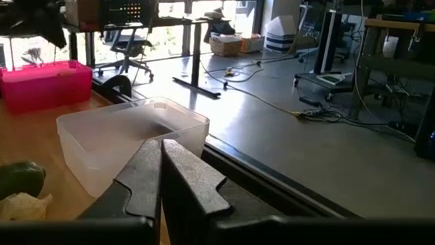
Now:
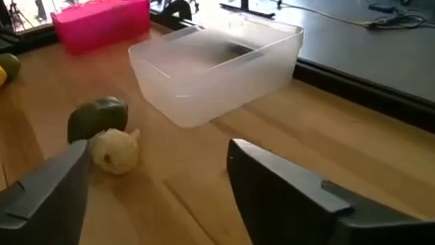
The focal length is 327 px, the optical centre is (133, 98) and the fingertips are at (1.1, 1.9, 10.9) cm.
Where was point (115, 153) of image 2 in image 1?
[21, 217]
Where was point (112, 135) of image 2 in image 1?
[21, 199]
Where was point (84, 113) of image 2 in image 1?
[0, 175]
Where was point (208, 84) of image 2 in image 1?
[119, 160]
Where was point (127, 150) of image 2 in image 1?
[33, 214]
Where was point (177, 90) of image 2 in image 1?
[90, 162]
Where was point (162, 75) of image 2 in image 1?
[79, 147]
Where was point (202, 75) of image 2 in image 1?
[116, 151]
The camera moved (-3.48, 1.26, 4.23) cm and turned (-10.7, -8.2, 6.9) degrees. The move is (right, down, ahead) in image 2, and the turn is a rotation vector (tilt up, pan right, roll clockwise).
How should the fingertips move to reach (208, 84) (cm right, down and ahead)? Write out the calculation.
In image 1: (119, 160)
Lens distortion: small
With the camera's turn undone = (119, 160) rotated by (10.7, 8.2, -6.9) degrees = (170, 97)
Parallax in x = 170 - 208 = -38 px
Pixels from centre = 170 - 133 = 37 px
Depth = (focal length * move right - pixels from centre * move ahead) / parallax = (327 * (-3.48) - 37 * 4.23) / (-38) = (-1137.96 - 156.51) / (-38) = -1294.47 / (-38) = 34.1 cm
Right of the camera = (x - centre x) * depth / focal length = (208 - 133) * 34.1 / 327 = 7.8 cm
Down from the camera = (y - centre y) * depth / focal length = (84 - 98) * 34.1 / 327 = -1.5 cm
Offset = (right, down, depth) - fingertips = (7.8, -1.5, 34.1) - (1.1, 1.9, 10.9) = (6.7, -3.4, 23.2) cm
Is that point where the fingertips would close? no
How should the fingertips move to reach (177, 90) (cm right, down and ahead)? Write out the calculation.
In image 1: (90, 162)
Lens distortion: small
With the camera's turn undone = (90, 162) rotated by (10.7, 8.2, -6.9) degrees = (142, 102)
Parallax in x = 142 - 177 = -35 px
Pixels from centre = 142 - 133 = 9 px
Depth = (focal length * move right - pixels from centre * move ahead) / parallax = (327 * (-3.48) - 9 * 4.23) / (-35) = (-1137.96 - 38.07) / (-35) = -1176.03 / (-35) = 33.6 cm
Right of the camera = (x - centre x) * depth / focal length = (177 - 133) * 33.6 / 327 = 4.5 cm
Down from the camera = (y - centre y) * depth / focal length = (90 - 98) * 33.6 / 327 = -0.8 cm
Offset = (right, down, depth) - fingertips = (4.5, -0.8, 33.6) - (1.1, 1.9, 10.9) = (3.4, -2.7, 22.7) cm
Is that point where the fingertips would close? no
